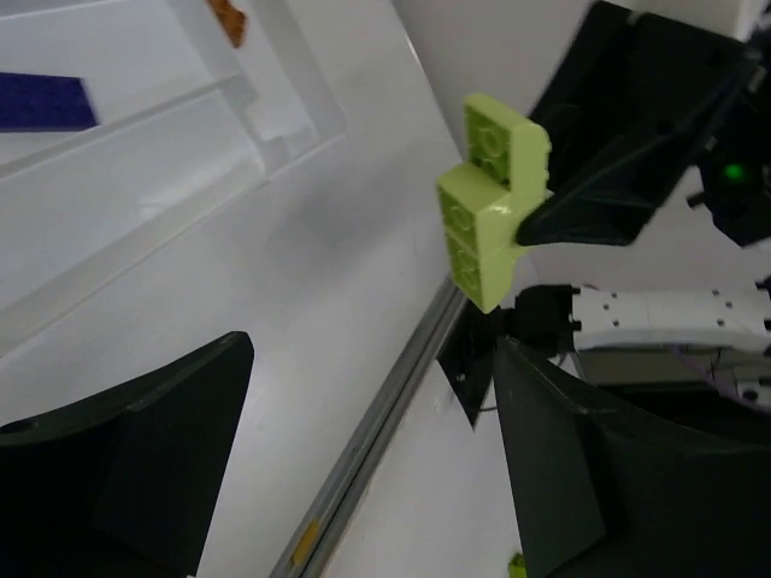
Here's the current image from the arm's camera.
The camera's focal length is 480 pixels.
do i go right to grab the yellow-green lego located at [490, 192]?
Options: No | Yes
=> Yes
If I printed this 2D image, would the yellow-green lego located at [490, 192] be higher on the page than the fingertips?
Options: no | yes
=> yes
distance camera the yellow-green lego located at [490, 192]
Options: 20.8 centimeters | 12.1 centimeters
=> 20.8 centimeters
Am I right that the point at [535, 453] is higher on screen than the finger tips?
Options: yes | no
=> no
